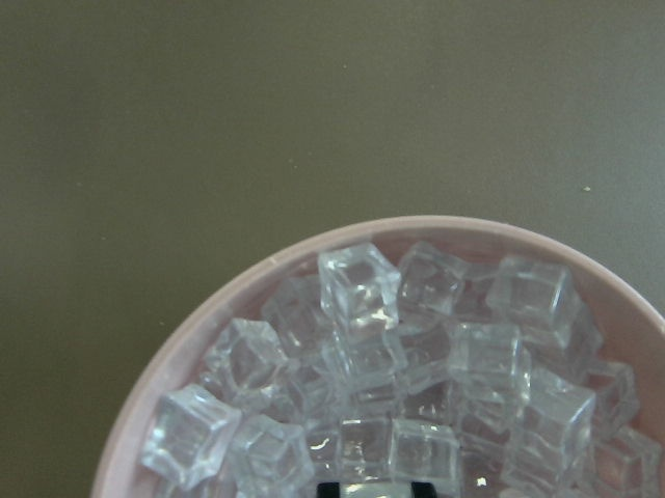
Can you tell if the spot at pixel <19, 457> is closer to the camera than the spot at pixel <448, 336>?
no
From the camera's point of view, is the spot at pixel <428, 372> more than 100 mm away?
yes
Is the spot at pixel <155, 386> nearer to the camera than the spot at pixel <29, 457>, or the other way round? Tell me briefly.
The spot at pixel <155, 386> is in front.
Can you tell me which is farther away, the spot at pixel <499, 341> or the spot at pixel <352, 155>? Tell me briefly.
The spot at pixel <352, 155> is further.
